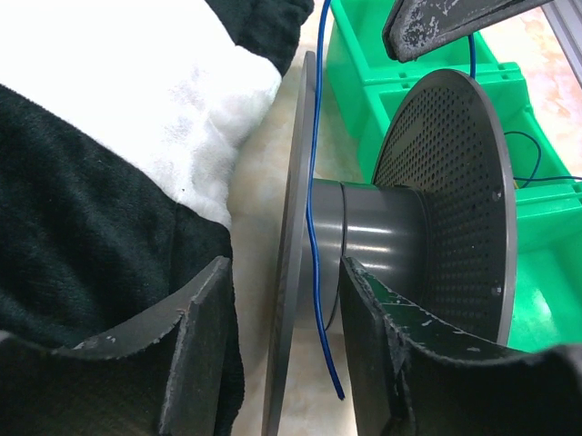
**Question:** please estimate depth for the spot at pixel (144, 62)
(A) 12.5cm (B) 33.3cm (C) 7.7cm (D) 20.4cm
**Answer:** D

**Question:** Can you estimate how far the spot at pixel (144, 62) is from the spot at pixel (546, 252)?
(A) 34.3cm (B) 17.1cm (C) 69.0cm
**Answer:** A

**Question:** Need the closer of the spot at pixel (546, 252) and the spot at pixel (229, 95) to the camera.
(A) the spot at pixel (546, 252) (B) the spot at pixel (229, 95)
**Answer:** B

**Question:** I wonder if the spot at pixel (1, 372) is further away from the camera than the spot at pixel (151, 94).
(A) No (B) Yes
**Answer:** A

**Question:** The spot at pixel (409, 403) is how far from the camera?
(A) 4.4cm (B) 6.7cm
**Answer:** B

**Question:** Give me the depth of the spot at pixel (496, 154).
(A) 24.8cm (B) 13.0cm
**Answer:** B

**Question:** Estimate the true distance between the spot at pixel (496, 154) and the spot at pixel (151, 94).
(A) 8.5cm (B) 16.5cm
**Answer:** B

**Question:** How long would a straight line from the spot at pixel (409, 403) to the spot at pixel (1, 372) be?
(A) 6.0cm (B) 8.8cm (C) 13.1cm (D) 19.5cm
**Answer:** A

